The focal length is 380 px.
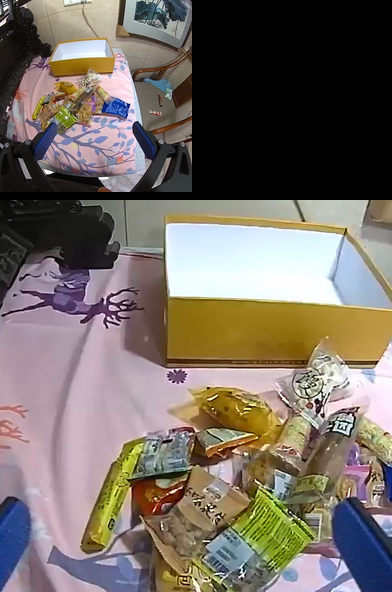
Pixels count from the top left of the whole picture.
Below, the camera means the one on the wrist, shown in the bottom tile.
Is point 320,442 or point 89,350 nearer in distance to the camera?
point 320,442

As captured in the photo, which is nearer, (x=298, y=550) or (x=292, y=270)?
(x=298, y=550)

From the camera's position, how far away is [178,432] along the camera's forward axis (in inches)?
16.41

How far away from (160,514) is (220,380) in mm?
218

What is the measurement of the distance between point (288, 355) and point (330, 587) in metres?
0.305

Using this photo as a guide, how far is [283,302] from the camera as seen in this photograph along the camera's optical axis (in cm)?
42.8

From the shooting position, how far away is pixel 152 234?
690mm

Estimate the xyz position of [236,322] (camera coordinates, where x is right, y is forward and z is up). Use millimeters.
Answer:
(49, 450, 90)

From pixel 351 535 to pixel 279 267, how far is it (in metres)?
0.623

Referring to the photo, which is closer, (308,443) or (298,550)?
(298,550)

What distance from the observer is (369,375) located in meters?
0.534

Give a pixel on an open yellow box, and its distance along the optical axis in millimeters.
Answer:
(276,291), 634 millimeters

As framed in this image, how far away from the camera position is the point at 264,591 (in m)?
0.343

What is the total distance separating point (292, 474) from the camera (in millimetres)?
392

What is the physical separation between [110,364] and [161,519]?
254mm

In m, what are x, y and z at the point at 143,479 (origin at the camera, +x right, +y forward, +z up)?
(-0.055, 0.392, -0.089)

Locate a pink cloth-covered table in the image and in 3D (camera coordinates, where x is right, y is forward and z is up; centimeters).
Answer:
(57, 384), at (-18.7, 48.4, 1.7)

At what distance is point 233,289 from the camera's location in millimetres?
625

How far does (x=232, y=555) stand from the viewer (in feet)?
1.075
